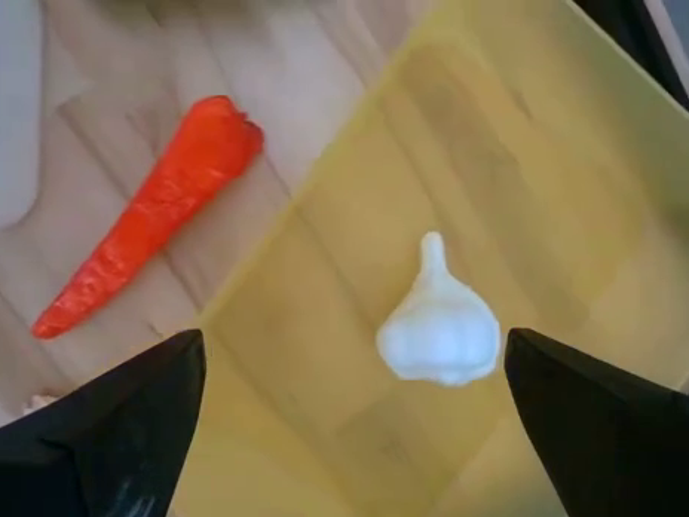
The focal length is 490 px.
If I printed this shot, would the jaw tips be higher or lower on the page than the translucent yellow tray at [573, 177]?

Lower.

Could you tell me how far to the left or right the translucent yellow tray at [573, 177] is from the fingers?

Right by 13.3 cm.

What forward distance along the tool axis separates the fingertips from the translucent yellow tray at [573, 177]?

~16.6 cm.

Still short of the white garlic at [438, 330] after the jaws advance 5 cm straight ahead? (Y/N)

Y.

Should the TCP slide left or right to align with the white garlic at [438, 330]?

Right.

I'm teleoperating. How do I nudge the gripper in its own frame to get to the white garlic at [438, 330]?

Right by 4.7 cm, down by 4.4 cm and forward by 9.4 cm.

